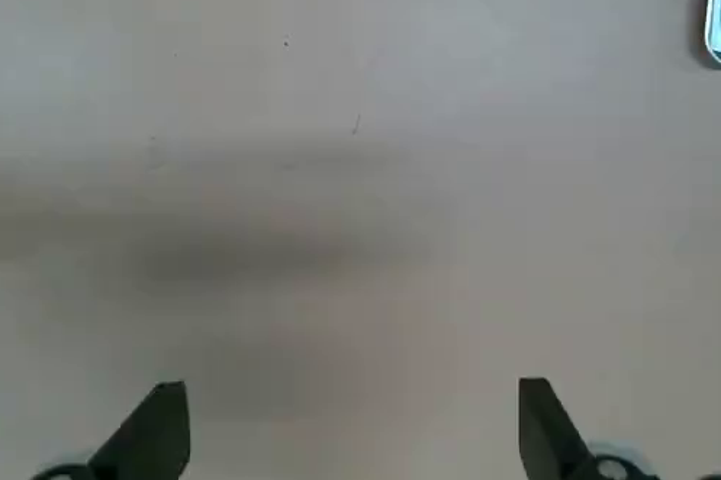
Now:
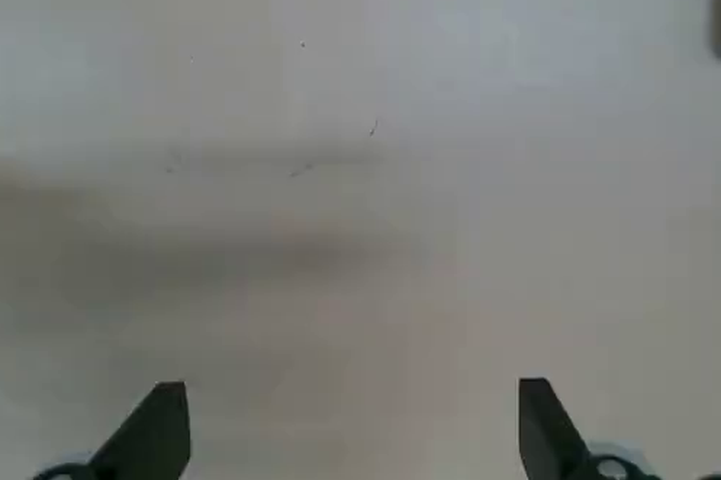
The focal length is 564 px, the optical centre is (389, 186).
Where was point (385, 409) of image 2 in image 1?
[368, 405]
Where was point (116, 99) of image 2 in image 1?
[107, 97]
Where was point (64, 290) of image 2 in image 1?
[54, 284]
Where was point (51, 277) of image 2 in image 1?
[42, 271]
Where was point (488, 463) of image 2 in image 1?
[470, 460]
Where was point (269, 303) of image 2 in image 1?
[255, 299]
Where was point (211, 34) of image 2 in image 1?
[200, 34]
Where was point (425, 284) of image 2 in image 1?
[409, 282]
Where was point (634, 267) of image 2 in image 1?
[615, 267]
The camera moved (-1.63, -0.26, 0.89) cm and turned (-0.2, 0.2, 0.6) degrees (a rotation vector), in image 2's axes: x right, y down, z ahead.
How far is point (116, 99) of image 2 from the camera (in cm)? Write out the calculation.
In image 1: (107, 97)
Lens distortion: small
Corrected for the turn = (107, 97) rotated by (0.2, -0.2, -0.6) degrees = (103, 98)
Parallax in x = 103 − 116 = -13 px
Pixels from centre = 103 − 389 = -286 px
Depth = (focal length × move right − pixels from centre × move ahead) / parallax = (564 × (-1.63) − (-286) × 0.89) / (-13) = (-919.32 − (-254.54)) / (-13) = -664.78 / (-13) = 51.1 cm
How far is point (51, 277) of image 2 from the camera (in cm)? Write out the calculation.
In image 1: (42, 271)
Lens distortion: small
Corrected for the turn = (42, 271) rotated by (0.2, -0.2, -0.6) degrees = (40, 273)
Parallax in x = 40 − 51 = -11 px
Pixels from centre = 40 − 389 = -349 px
Depth = (focal length × move right − pixels from centre × move ahead) / parallax = (564 × (-1.63) − (-349) × 0.89) / (-11) = (-919.32 − (-310.61)) / (-11) = -608.71 / (-11) = 55.3 cm
